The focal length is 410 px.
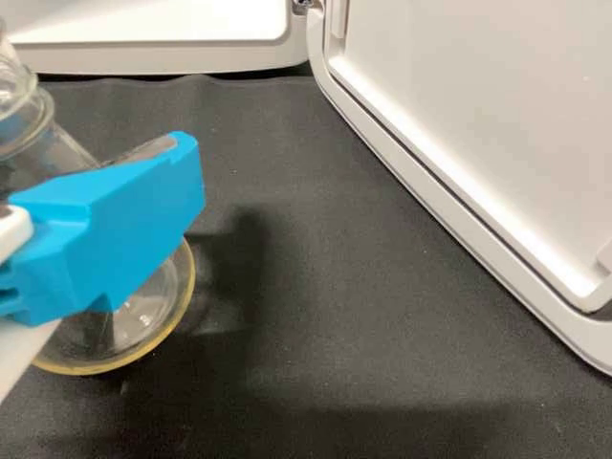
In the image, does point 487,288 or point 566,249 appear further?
point 487,288

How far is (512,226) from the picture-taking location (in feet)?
0.584

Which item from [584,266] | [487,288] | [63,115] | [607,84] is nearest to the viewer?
[607,84]

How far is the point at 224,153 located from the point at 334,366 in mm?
149

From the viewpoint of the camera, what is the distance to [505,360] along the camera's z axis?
18.3 centimetres

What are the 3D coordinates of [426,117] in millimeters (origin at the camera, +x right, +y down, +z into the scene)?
(62, -56, 207)

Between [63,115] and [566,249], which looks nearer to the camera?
[566,249]

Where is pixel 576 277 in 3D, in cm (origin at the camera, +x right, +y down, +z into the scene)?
(10.4, 1.8, 16.0)

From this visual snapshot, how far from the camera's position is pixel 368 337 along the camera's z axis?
0.623ft

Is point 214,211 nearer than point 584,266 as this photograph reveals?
No

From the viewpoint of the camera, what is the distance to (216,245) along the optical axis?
0.221 metres

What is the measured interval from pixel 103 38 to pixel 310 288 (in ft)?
0.756

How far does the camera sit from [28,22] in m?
0.304

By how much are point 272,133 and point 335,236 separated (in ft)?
0.300

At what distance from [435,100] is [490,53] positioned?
3.8cm

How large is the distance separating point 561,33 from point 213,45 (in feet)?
0.738

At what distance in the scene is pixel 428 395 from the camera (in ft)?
0.573

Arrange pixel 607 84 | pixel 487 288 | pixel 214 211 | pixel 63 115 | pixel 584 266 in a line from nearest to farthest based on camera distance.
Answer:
pixel 607 84 < pixel 584 266 < pixel 487 288 < pixel 214 211 < pixel 63 115

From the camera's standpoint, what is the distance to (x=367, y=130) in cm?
25.1

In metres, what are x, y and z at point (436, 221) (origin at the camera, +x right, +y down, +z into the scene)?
(0.074, -0.005, 0.229)

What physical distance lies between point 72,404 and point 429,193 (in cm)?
19.1

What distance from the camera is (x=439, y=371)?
0.592ft

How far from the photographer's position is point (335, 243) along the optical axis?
0.724 ft
